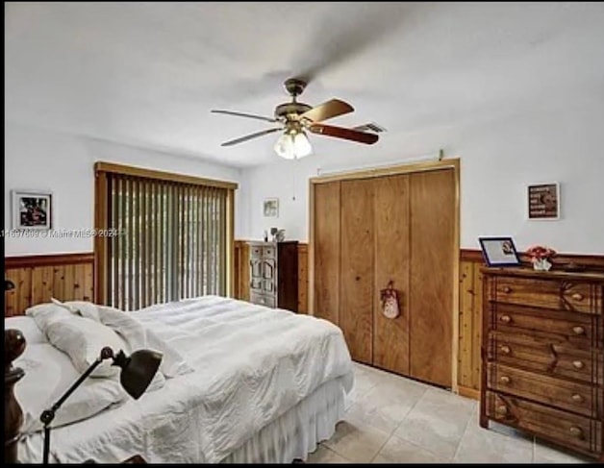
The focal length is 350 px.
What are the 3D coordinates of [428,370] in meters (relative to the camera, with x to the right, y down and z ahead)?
(1.20, 1.29, 3.29)

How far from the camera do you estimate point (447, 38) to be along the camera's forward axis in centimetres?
169

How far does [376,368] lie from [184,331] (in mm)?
2149

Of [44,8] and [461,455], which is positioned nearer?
[44,8]

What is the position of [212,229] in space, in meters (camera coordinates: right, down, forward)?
(-1.18, -0.06, 4.57)

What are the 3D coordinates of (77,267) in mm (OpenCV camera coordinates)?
(-2132, 320, 3294)

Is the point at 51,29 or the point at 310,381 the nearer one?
the point at 51,29

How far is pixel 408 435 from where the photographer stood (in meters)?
2.41

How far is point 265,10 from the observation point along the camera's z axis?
4.78ft

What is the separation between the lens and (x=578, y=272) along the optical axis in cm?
224

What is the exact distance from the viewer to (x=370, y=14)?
1496mm

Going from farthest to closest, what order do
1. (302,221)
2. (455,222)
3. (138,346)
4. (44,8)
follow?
1. (302,221)
2. (455,222)
3. (138,346)
4. (44,8)

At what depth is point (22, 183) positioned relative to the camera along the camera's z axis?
295 centimetres

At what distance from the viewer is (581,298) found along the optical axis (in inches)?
84.2

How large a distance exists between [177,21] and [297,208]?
2.88 meters

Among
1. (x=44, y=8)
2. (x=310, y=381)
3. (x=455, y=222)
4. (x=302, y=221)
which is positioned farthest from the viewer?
(x=302, y=221)

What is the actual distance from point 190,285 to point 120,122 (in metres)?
2.11

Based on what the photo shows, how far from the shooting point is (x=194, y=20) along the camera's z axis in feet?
5.01

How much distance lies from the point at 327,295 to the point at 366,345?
2.30 ft

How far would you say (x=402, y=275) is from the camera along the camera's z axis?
3.43 m

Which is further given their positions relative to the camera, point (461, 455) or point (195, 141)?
point (195, 141)

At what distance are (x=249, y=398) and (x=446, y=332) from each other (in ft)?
6.93

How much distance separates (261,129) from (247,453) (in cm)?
251
